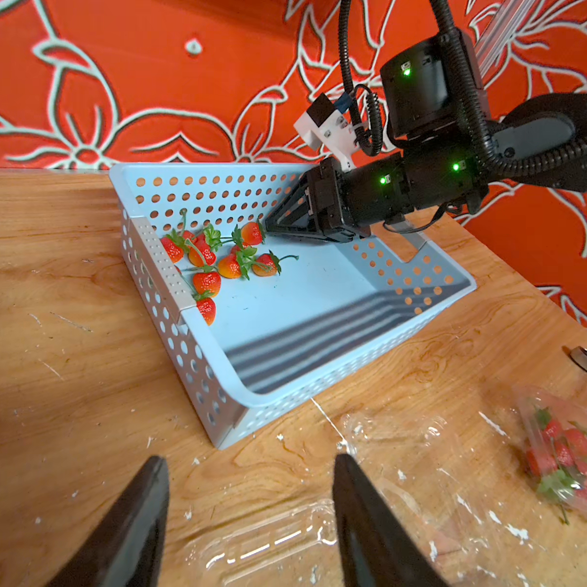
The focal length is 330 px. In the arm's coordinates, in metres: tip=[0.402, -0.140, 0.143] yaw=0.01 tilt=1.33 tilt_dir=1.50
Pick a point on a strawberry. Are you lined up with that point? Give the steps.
Strawberry: pixel (266, 267)
Where the gripper would land, going straight down: (179, 566)
Error right in the image ≈ 0.052 m
Error up in the image ≈ 0.233 m
Image right, in the arm's axes = (cos(yaw), sin(yaw)) = (cos(0.01), sin(0.01)) = (1.000, 0.010)
Image up, in the arm's axes = (-sin(yaw), cos(yaw)) = (-0.010, 1.000)
Move = error right * image right + error up * image up = 0.052 * (1.000, 0.010) + 0.233 * (-0.010, 1.000) = (0.050, 0.234) m
Goal = tip + move = (0.402, -0.140) + (0.050, 0.234) = (0.452, 0.094) m
Distance to move = sqrt(0.050^2 + 0.234^2) = 0.239 m
Lined up (within 0.02 m)? 0.239 >= 0.02, so no
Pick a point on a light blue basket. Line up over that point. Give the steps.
Light blue basket: pixel (305, 325)
Where the gripper would land, going straight down: (179, 566)
Error right in the image ≈ 0.096 m
Error up in the image ≈ 0.182 m
Image right, in the arm's axes = (cos(yaw), sin(yaw)) = (cos(0.01), sin(0.01)) = (1.000, 0.010)
Image up, in the arm's axes = (-sin(yaw), cos(yaw)) = (-0.010, 1.000)
Move = error right * image right + error up * image up = 0.096 * (1.000, 0.010) + 0.182 * (-0.010, 1.000) = (0.094, 0.183) m
Goal = tip + move = (0.402, -0.140) + (0.094, 0.183) = (0.496, 0.043) m
Distance to move = sqrt(0.094^2 + 0.183^2) = 0.206 m
Lined up before moving (within 0.02 m)? 0.206 >= 0.02, so no
